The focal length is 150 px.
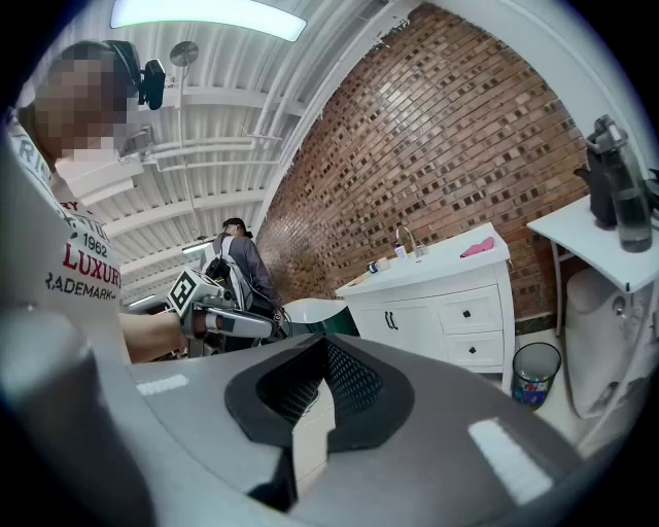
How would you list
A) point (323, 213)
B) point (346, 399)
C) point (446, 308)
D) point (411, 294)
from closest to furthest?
point (346, 399) → point (446, 308) → point (411, 294) → point (323, 213)

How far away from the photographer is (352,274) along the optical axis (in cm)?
176.5

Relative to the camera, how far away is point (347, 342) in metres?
0.091

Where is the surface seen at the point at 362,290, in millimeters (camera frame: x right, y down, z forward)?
(243, 233, 1012)

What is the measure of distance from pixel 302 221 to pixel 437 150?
1.853 m

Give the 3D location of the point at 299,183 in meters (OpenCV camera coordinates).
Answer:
(-0.394, -1.032, 2.063)

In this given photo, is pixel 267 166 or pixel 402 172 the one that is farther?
pixel 267 166

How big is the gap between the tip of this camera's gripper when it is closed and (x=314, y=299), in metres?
2.561

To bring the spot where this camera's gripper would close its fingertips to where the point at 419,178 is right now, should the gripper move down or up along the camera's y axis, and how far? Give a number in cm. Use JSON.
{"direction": "up", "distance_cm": 62.2}

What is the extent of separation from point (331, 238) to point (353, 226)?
1.290 feet

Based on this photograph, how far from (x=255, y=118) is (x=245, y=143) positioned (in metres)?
0.362

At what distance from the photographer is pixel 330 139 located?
1446mm

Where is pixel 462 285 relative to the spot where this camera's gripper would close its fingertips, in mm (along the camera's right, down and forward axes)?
(623, 81, 455)

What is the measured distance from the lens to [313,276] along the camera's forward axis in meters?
2.425

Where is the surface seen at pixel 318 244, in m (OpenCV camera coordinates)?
(-0.113, -0.162, 2.102)

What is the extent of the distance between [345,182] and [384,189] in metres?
0.451

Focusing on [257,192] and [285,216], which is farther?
[257,192]

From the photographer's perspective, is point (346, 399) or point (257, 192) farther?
point (257, 192)

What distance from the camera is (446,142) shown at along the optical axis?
0.736 m

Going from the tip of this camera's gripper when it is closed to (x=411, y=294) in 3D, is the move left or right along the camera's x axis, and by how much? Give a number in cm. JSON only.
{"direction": "right", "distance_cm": 47.3}

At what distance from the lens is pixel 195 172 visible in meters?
1.842

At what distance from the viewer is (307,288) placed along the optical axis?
270.7 centimetres

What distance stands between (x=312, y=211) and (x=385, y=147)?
119.7 centimetres

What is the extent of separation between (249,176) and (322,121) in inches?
72.65

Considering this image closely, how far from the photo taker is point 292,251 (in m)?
2.730

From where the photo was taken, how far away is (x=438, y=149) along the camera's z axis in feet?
2.608

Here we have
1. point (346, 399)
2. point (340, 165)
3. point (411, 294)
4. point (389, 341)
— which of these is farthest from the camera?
point (340, 165)
